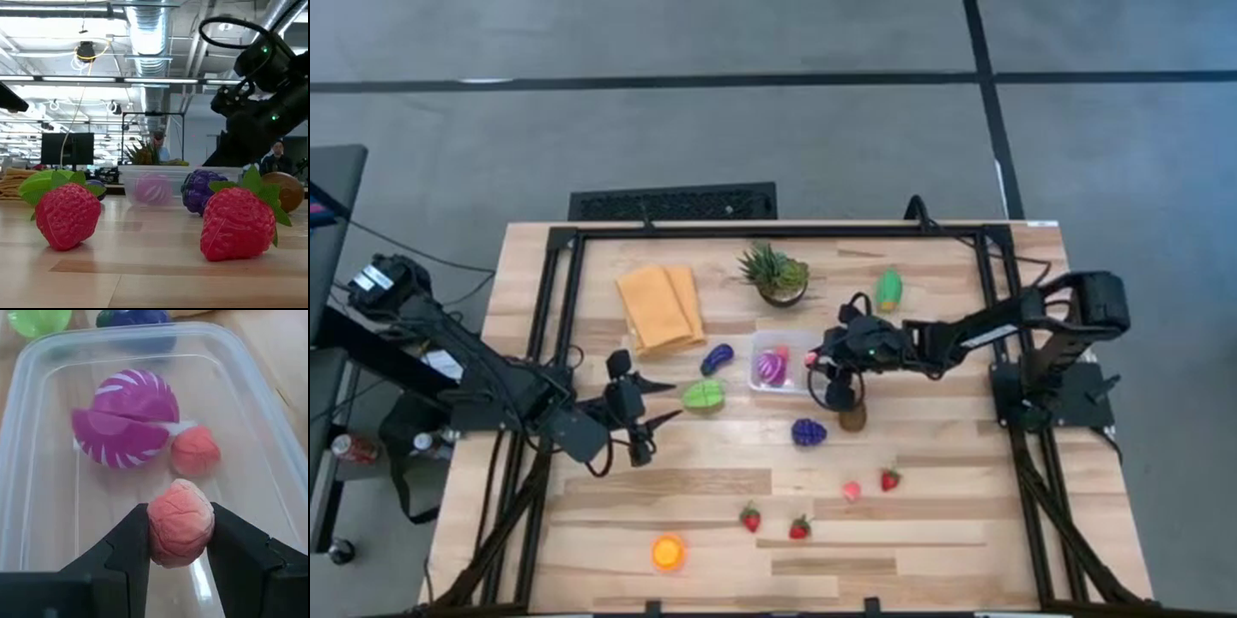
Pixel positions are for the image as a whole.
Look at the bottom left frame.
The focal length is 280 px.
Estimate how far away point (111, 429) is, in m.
0.145
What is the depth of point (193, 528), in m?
0.088
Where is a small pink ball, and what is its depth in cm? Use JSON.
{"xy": [195, 450], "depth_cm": 15.4}
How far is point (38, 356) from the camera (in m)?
0.152
